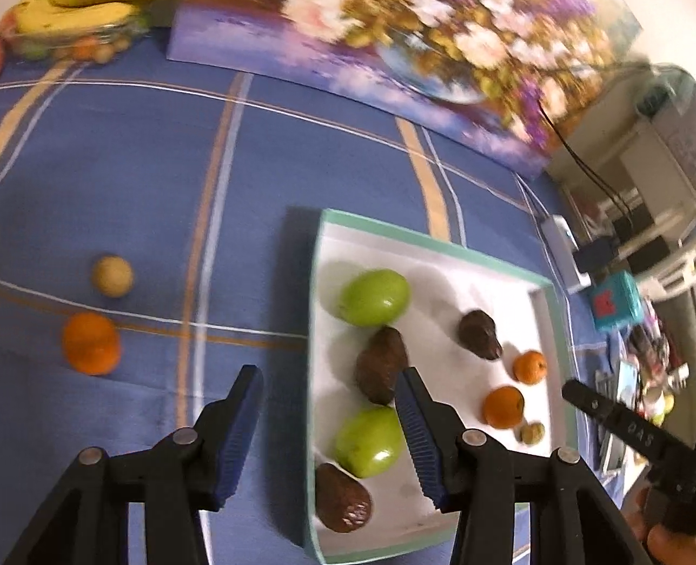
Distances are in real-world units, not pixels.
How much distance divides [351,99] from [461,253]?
23.3cm

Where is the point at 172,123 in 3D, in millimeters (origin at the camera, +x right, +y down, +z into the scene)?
(-150, -140, 236)

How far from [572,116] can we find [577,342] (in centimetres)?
35.3

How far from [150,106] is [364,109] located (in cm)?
24.4

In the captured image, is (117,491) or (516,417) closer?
(117,491)

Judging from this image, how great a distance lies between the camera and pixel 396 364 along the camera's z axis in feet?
0.657

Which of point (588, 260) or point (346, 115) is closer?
point (346, 115)

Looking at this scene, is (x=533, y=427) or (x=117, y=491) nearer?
(x=117, y=491)

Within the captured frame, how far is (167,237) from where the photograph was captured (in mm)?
199

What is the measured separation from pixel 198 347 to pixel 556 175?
75.5cm

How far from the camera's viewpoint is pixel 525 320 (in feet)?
1.091

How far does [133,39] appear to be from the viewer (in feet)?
0.821

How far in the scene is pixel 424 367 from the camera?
0.245 meters

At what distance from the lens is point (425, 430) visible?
0.272 ft

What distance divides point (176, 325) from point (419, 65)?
0.381m

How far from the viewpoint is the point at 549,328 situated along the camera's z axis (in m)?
0.333

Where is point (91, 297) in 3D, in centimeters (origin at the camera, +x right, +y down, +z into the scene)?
(-15.7, 0.9, 15.9)

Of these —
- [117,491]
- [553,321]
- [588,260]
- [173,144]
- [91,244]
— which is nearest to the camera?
[117,491]

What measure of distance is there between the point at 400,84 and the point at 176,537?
43.7cm

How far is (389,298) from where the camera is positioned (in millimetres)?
214

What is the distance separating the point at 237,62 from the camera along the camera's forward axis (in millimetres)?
297

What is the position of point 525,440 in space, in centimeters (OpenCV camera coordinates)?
(16.9, 14.6, 25.3)

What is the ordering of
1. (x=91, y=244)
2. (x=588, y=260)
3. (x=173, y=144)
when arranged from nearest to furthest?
(x=91, y=244)
(x=173, y=144)
(x=588, y=260)
